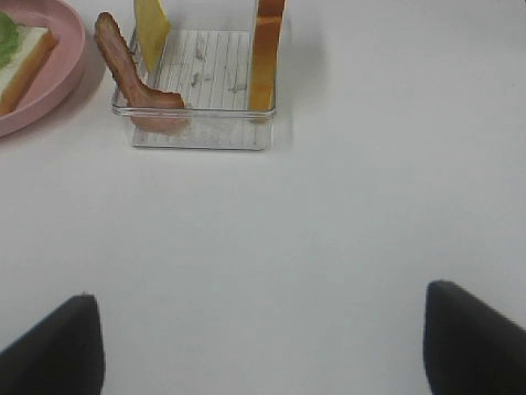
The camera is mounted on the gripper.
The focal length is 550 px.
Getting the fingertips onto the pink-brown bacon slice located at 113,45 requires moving 106 mm to the left, 17 mm up and 350 mm forward.
